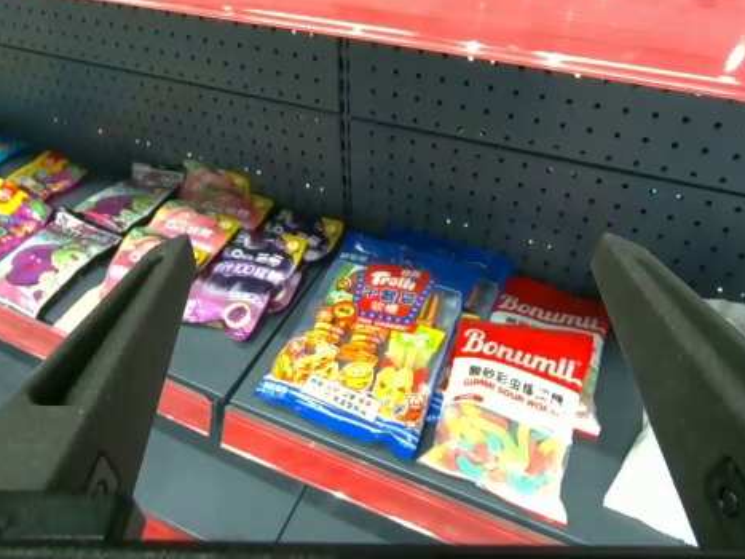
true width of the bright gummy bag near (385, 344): 162 millimeters.
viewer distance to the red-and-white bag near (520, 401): 472 millimeters.
